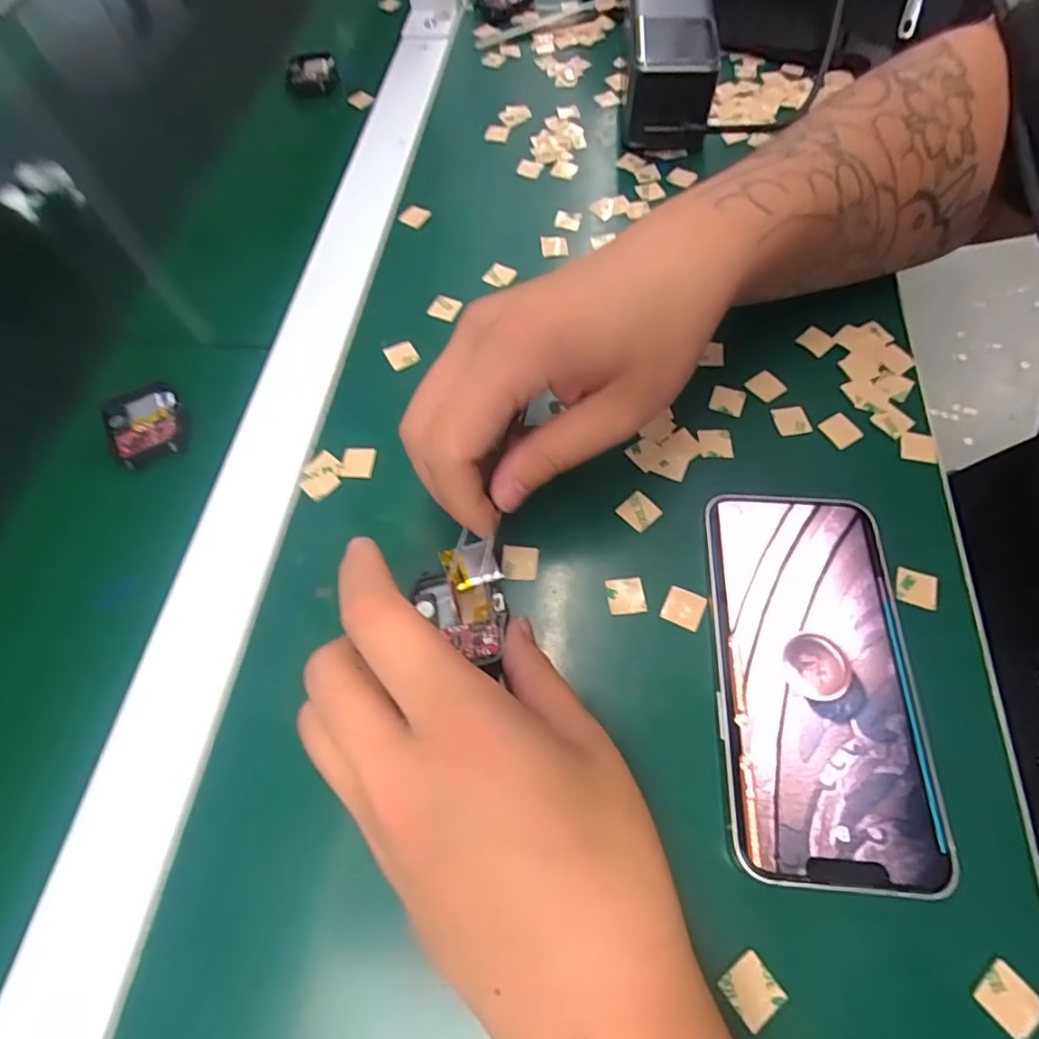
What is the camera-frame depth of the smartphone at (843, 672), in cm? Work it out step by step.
Opposite edges: (794, 498), (843, 888)
True span across the line of sight ≈ 15.3 cm
Span in the image = √((843 − 794)² + (888 − 498)²) = 393 px
Focal length ≈ 570 px
Depth = focal length × true span ÷ span in the image = 570 × 15.3 ÷ 393 = 22.2 cm
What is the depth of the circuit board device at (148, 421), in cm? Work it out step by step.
Opposite edges: (107, 440), (183, 410)
True span across the line of sight ≈ 4.1 cm
Span in the image = √((183 − 107)² + (440 − 410)²) = 82 px
Depth = focal length × true span ÷ span in the image = 570 × 4.1 ÷ 82 = 28.5 cm
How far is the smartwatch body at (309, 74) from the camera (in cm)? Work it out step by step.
Opposite edges: (285, 74), (338, 74)
True span across the line of sight ≈ 4.1 cm
Span in the image = 338 − 285 = 53 px
Depth = focal length × true span ÷ span in the image = 570 × 4.1 ÷ 53 = 44.1 cm
